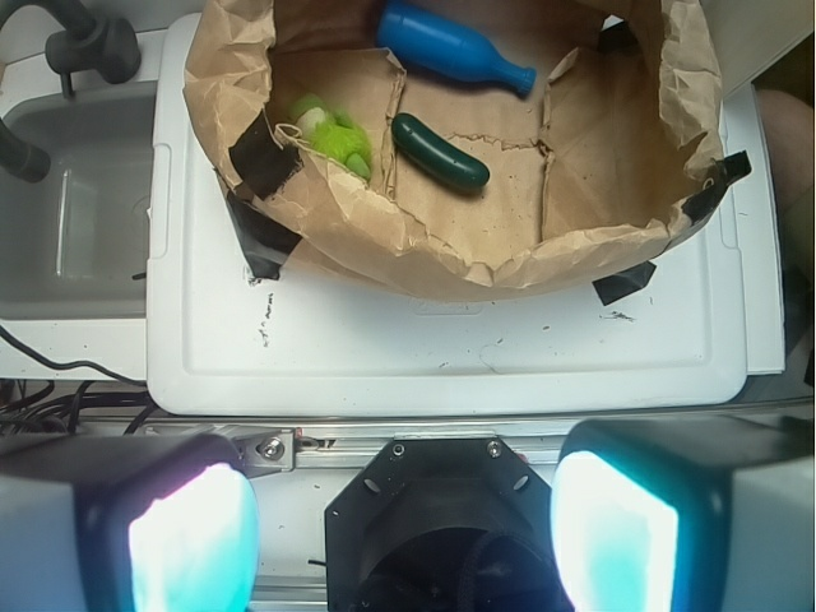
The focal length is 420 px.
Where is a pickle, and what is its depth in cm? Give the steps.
Position in the image: (440, 153)
Endpoints: (391, 126), (483, 188)
Size in the image = √((483 - 391)² + (188 - 126)²) = 111 px
Physical size ≈ 7.4 cm
Distance from the camera = focal length · physical size / size in the image = 420 · 7.4 / 111 = 28.0 cm
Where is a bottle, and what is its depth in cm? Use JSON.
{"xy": [453, 46], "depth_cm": 27.2}
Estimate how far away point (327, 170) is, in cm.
17.0
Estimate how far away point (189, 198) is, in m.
0.299
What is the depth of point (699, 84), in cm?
18.2
